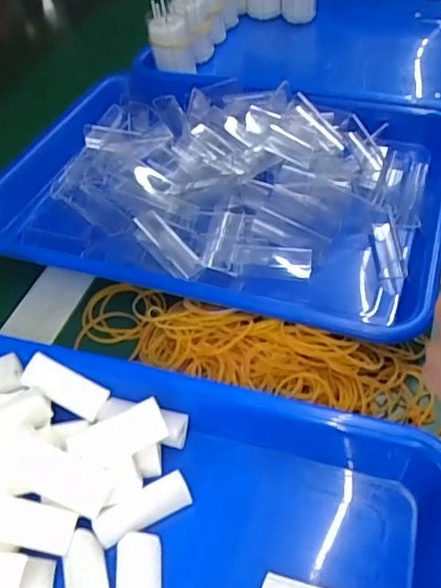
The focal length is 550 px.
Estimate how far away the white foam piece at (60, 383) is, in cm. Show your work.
Opposite edges: (26, 365), (102, 407)
Real size: about 4.6 cm
Size in the image = sqrt((102 - 26)^2 + (407 - 365)^2) = 87 px
Distance from the camera = focal length * real size / size in the image = 550 * 4.6 / 87 = 29.1 cm
